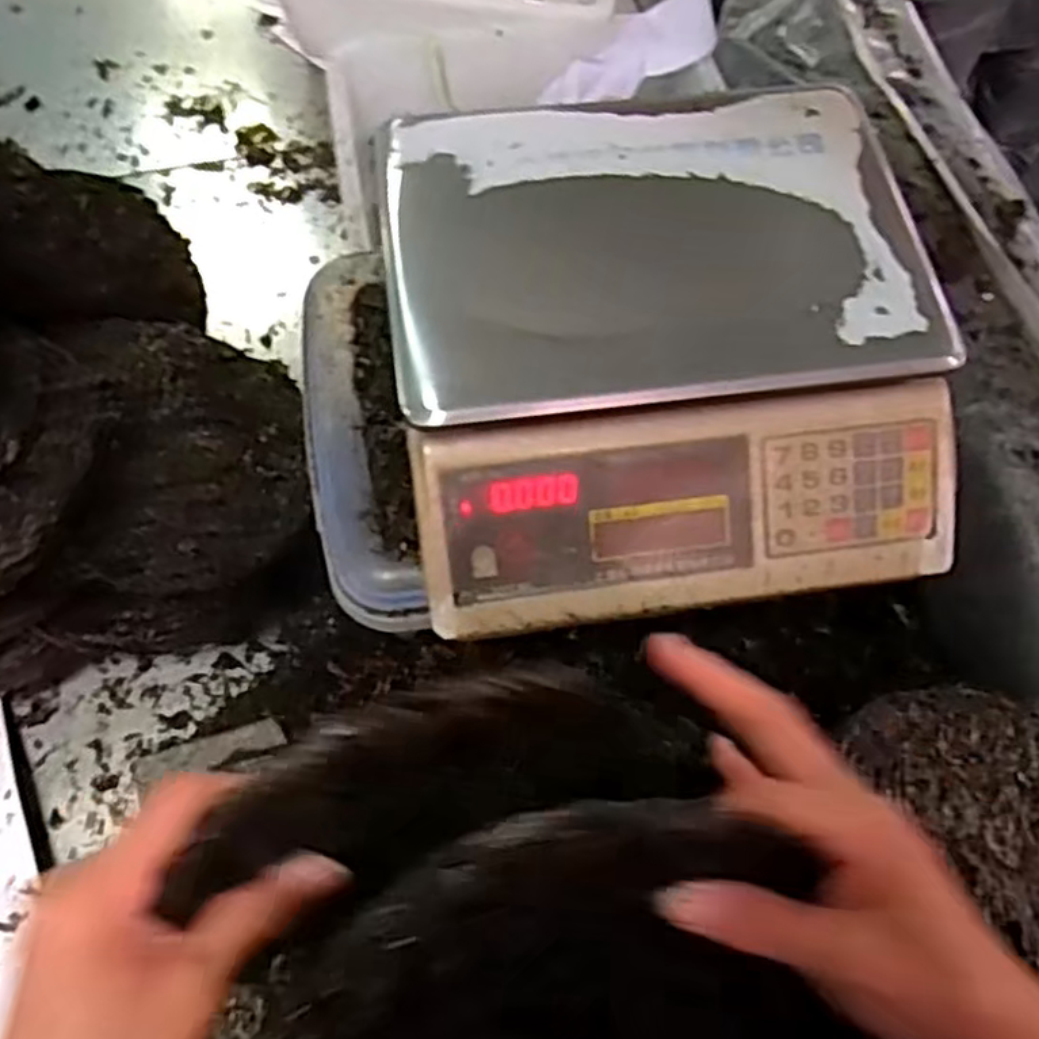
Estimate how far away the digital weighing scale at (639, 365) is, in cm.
56.7
